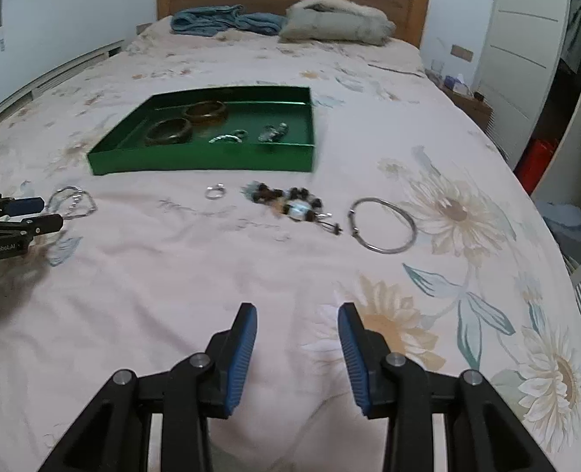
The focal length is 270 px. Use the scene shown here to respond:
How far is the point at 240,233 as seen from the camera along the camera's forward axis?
221 millimetres

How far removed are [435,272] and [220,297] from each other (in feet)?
0.570

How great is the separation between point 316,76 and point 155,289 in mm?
626

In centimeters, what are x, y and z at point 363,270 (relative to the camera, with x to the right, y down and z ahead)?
(5.7, 2.7, 20.1)

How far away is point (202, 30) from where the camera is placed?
1096 millimetres

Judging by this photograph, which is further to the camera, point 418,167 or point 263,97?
point 263,97

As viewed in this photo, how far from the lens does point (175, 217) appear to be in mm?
230

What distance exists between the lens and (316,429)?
12.2 centimetres

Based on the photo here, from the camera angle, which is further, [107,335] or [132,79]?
[132,79]

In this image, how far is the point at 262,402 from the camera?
0.436 feet

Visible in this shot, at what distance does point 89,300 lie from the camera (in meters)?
0.167

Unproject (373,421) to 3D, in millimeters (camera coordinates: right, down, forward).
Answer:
(49, 110, 124)

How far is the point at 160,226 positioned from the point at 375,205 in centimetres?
20.6

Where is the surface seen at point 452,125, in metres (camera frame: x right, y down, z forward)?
(0.343, -0.237, 0.457)

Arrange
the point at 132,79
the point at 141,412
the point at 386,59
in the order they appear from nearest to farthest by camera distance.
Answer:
the point at 141,412
the point at 132,79
the point at 386,59

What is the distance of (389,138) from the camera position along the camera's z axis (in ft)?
1.183

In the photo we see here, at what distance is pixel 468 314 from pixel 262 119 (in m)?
0.365

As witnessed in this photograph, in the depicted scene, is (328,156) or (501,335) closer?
(501,335)

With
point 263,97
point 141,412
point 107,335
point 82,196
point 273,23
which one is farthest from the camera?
point 273,23

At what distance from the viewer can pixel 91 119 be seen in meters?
0.412

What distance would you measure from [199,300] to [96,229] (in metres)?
0.143

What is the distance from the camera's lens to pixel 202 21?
1.071 m

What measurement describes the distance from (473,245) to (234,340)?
0.804ft
